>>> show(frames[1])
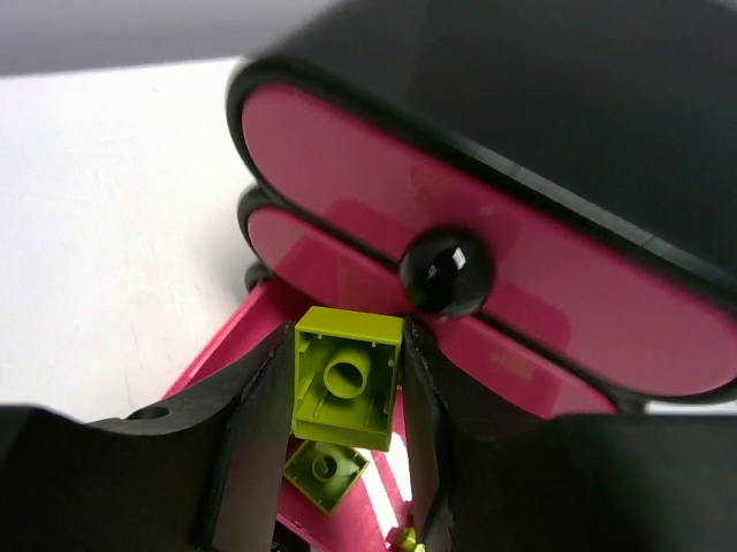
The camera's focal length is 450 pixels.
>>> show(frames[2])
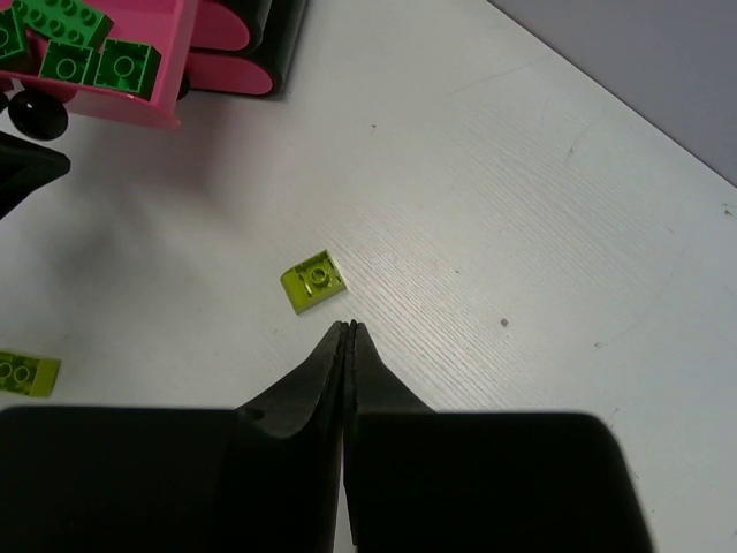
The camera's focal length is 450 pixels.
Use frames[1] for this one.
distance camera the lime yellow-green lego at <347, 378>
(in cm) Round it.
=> 14 centimetres
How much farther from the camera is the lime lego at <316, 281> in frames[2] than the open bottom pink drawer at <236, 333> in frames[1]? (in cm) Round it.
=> 13 centimetres
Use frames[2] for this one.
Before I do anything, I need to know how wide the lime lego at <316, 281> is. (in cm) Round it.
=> 5 centimetres
